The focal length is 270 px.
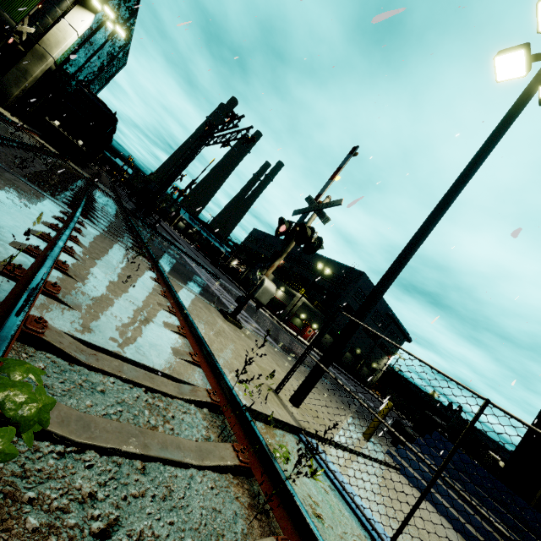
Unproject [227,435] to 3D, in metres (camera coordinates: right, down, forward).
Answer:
(-0.43, 1.66, 2.71)

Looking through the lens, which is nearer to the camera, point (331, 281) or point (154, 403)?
point (154, 403)

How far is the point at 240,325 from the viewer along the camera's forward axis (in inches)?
332

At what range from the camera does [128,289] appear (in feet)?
14.1

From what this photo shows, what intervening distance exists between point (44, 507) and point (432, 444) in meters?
10.8

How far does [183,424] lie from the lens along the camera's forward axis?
7.84 feet

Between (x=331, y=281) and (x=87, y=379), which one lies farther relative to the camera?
(x=331, y=281)

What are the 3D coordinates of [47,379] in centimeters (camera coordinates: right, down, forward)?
(-148, 72, 179)

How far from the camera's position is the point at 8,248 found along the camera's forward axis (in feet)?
9.06

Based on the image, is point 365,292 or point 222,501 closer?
point 222,501

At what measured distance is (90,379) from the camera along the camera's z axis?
2055mm

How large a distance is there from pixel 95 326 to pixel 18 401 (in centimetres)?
194

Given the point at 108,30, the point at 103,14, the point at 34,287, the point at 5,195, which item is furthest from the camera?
the point at 108,30

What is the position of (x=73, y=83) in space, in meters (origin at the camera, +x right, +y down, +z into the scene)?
(-20.12, -19.16, 27.69)

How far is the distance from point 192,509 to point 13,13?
95.1 ft

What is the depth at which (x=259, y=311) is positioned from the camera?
2900cm

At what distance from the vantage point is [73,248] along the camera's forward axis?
416 cm

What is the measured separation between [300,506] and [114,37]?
124 ft

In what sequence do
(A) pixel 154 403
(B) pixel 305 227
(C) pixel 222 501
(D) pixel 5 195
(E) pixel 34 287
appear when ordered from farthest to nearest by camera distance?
1. (B) pixel 305 227
2. (D) pixel 5 195
3. (A) pixel 154 403
4. (E) pixel 34 287
5. (C) pixel 222 501

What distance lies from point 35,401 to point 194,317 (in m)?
4.90

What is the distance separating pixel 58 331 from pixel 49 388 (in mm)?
544

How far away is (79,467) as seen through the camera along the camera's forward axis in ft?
4.73

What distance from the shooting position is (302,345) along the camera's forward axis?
3091cm
